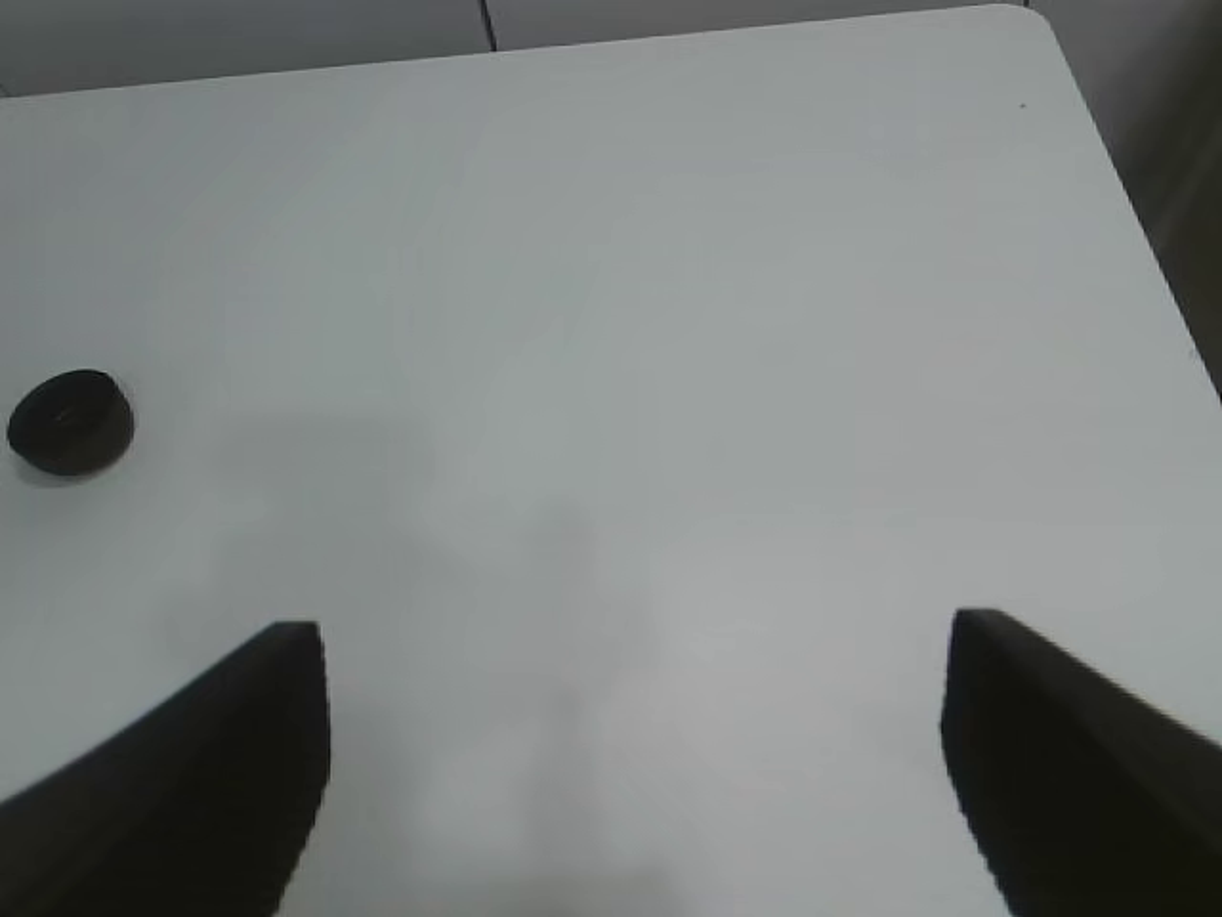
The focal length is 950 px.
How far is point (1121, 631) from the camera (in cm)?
35.8
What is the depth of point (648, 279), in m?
0.473
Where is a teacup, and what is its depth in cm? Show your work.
Location: (71, 421)
Edge pixels: (47, 380), (94, 472)
Size in pixels = √((94 − 47)² + (472 − 380)²) = 103 px
Physical size ≈ 4.9 cm
Distance from the camera = focal length × physical size ÷ size in pixels = 950 × 4.9 ÷ 103 = 45.2 cm
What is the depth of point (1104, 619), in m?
0.361
